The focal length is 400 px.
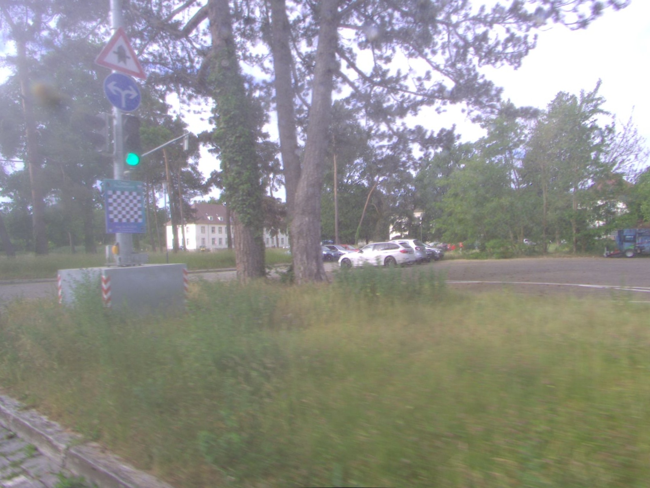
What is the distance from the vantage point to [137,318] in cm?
548

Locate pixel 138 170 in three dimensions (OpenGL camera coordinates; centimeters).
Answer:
(-308, 117, -680)

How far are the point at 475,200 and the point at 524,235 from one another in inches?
169

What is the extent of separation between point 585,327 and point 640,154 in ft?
77.7

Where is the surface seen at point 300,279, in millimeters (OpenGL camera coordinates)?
(-566, -799, -9476)

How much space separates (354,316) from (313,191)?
15.2 feet

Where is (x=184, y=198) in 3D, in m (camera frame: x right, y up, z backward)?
(-24.72, 7.72, -71.61)

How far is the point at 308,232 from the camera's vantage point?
962cm

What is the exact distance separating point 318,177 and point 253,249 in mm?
2294

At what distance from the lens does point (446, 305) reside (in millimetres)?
6667

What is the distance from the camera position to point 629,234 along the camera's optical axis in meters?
24.7

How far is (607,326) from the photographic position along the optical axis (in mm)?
4771

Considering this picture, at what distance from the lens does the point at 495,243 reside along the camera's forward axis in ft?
82.1

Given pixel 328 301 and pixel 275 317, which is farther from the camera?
pixel 328 301

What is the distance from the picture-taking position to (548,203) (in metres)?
24.2

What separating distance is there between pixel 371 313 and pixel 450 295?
188cm

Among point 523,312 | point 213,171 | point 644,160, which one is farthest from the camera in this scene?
point 213,171

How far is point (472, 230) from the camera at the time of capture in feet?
87.2

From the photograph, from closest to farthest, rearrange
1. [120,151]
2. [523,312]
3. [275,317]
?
[523,312] → [275,317] → [120,151]

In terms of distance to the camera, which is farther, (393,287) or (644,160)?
(644,160)

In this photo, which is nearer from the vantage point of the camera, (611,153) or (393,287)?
(393,287)

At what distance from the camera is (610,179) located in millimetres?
21889

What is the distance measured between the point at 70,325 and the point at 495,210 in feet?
87.0
